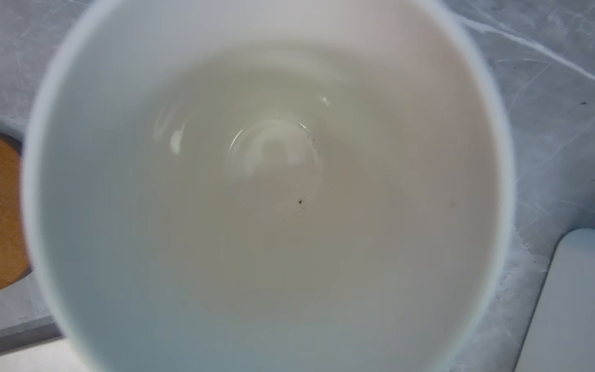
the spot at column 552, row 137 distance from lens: 200 mm
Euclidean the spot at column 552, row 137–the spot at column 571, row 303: 100 mm
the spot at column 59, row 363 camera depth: 193 mm
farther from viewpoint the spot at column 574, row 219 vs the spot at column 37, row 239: the spot at column 574, row 219
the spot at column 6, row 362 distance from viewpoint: 191 mm
